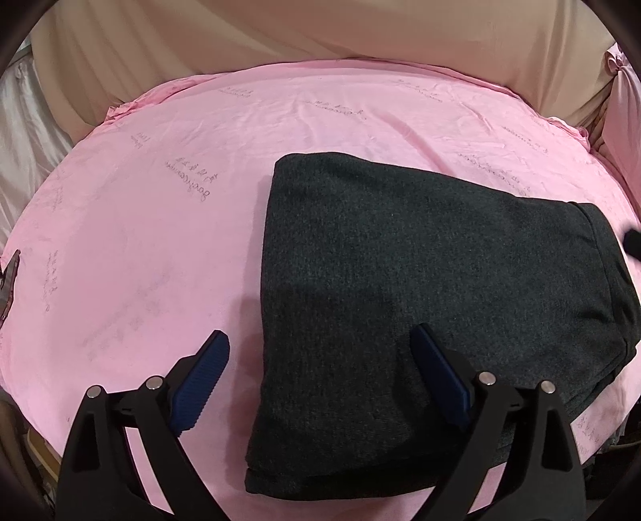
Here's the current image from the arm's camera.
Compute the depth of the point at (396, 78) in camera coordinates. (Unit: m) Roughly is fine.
0.39 metres
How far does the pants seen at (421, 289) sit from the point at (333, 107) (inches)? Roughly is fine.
12 inches
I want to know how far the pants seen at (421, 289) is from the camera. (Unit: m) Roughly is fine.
0.12 metres
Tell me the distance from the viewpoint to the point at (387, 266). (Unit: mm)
123 millimetres
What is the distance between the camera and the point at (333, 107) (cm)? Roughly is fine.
30 centimetres
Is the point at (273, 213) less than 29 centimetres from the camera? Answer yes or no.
Yes
